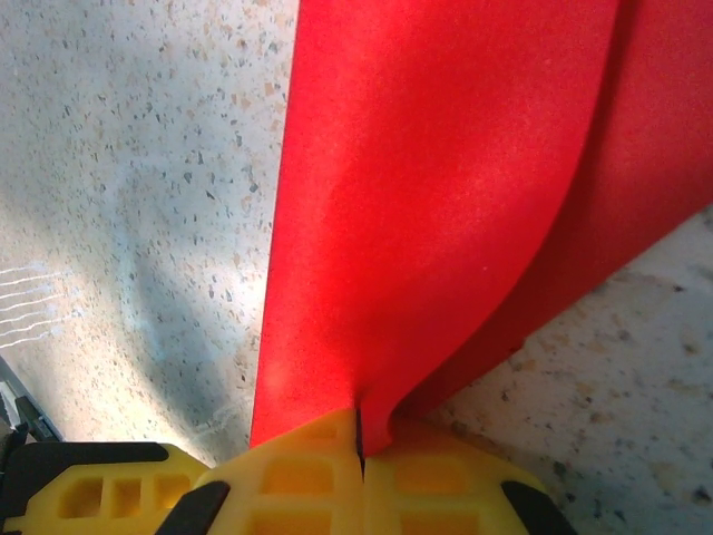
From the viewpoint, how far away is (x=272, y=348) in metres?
0.107

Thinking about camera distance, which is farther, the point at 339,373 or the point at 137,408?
the point at 137,408

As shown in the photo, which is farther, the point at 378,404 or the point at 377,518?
the point at 378,404

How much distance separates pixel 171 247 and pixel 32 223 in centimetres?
18.8

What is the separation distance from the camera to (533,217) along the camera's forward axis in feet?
0.198

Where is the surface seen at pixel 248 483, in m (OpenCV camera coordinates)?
(-0.016, 0.031, 0.063)

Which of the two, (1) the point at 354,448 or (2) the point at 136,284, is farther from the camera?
(2) the point at 136,284

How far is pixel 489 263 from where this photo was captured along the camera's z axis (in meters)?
0.066

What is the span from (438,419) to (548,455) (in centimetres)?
2.1

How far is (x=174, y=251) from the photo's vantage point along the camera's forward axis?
14.2cm

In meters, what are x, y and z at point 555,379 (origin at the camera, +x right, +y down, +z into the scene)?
(0.030, 0.016, 0.066)

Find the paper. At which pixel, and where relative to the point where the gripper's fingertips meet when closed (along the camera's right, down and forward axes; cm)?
[435,201], offset (1.1, -4.6, -2.4)

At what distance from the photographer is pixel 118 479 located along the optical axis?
0.123 m

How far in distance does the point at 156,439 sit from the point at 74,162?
0.132 m

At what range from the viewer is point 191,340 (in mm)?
150

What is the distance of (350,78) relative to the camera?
0.235 ft

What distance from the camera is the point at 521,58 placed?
0.056 metres

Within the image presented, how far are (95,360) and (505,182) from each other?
0.849 feet
